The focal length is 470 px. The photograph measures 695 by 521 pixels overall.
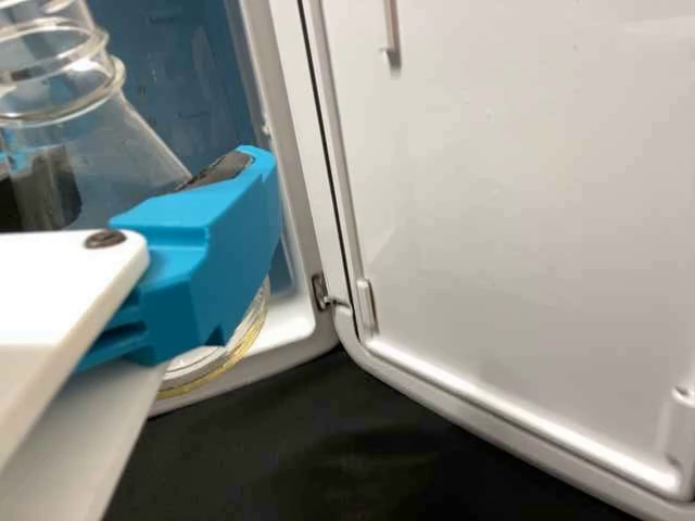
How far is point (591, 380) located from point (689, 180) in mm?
102

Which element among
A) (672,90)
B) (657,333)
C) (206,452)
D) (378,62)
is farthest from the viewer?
(206,452)

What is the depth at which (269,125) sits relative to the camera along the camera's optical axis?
307 mm

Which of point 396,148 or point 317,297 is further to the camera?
point 317,297

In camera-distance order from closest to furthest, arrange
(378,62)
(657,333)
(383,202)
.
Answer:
(657,333)
(378,62)
(383,202)

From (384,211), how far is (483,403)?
0.125m

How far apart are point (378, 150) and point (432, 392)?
157 mm

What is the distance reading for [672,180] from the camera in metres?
0.163

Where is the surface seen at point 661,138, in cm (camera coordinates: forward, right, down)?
(16.0, 10.7, -4.1)

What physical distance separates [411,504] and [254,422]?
12.9 cm

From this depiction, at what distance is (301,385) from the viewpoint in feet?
1.204

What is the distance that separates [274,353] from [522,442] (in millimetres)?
191

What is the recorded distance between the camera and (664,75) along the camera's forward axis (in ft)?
0.501

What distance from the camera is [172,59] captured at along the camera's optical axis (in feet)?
1.520

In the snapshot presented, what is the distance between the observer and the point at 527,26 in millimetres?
178

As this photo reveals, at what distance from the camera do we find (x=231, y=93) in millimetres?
491

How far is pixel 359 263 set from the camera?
0.315 m

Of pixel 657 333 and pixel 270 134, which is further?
pixel 270 134

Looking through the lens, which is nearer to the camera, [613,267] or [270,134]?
[613,267]

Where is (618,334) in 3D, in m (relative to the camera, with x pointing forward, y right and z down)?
(0.200, 0.115, 0.031)

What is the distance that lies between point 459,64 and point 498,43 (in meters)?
0.020

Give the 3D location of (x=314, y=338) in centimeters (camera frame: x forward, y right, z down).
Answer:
(37.7, -2.3, 6.2)

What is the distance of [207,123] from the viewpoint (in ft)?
1.624
